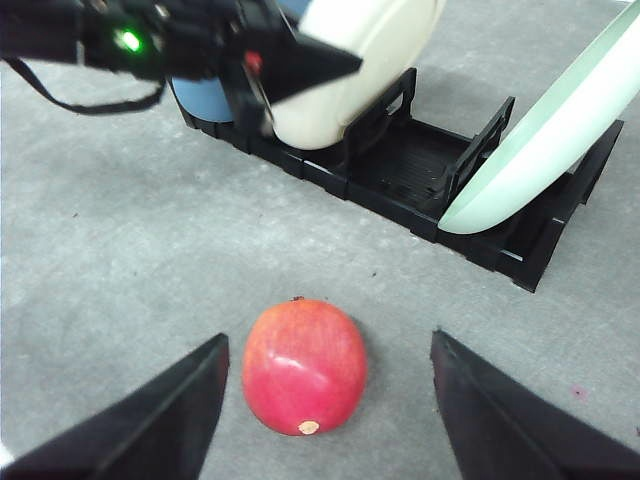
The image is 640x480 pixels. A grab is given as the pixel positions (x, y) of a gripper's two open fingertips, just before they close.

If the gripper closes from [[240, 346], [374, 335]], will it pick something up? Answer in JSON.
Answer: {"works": true}

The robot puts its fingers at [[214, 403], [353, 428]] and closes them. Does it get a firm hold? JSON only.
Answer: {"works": false, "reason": "slips"}

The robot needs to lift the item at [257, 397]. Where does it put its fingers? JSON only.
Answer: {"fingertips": [[239, 347], [380, 367]]}

